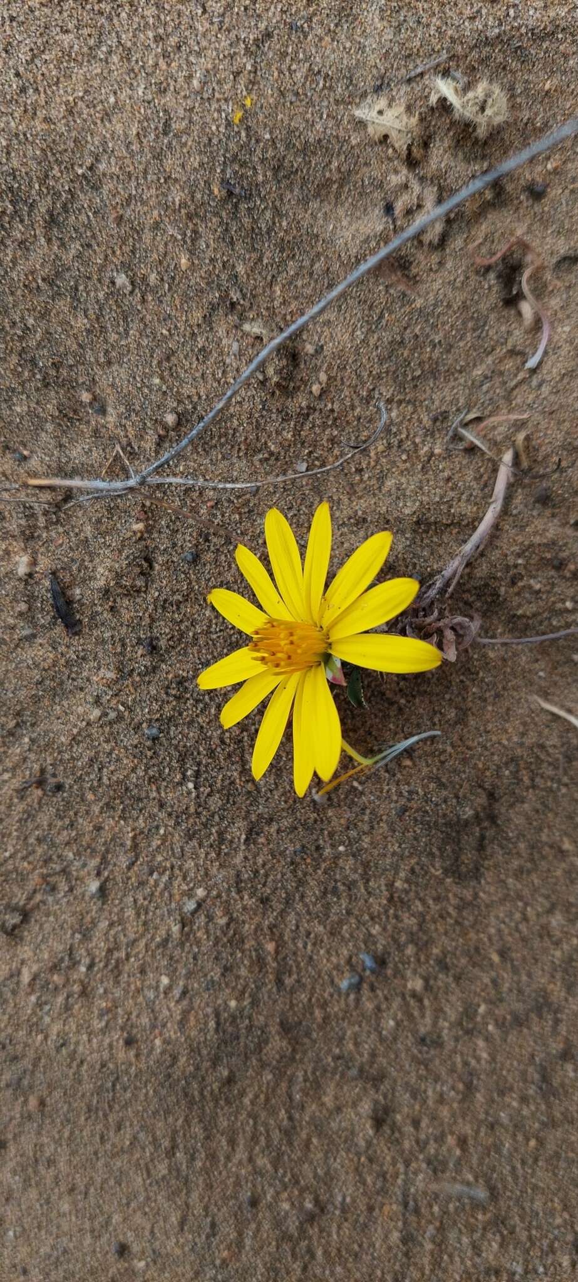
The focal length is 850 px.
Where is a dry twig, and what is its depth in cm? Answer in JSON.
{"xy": [472, 544], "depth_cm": 14.9}
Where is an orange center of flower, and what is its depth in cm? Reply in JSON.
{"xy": [290, 645], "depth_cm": 13.1}
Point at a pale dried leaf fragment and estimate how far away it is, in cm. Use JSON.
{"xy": [473, 104], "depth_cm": 14.2}
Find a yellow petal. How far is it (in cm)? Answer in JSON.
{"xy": [317, 559], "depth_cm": 13.6}
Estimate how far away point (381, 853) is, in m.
0.151
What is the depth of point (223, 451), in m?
0.157
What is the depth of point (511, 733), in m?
0.149
